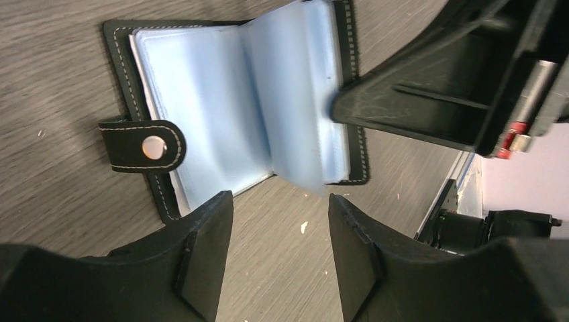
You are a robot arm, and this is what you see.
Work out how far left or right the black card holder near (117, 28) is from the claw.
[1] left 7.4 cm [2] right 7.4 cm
1
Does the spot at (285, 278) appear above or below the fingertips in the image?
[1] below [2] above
1
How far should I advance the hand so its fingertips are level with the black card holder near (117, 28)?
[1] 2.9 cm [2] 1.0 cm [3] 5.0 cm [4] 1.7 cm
3
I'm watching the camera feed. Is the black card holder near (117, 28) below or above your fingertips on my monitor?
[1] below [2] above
2
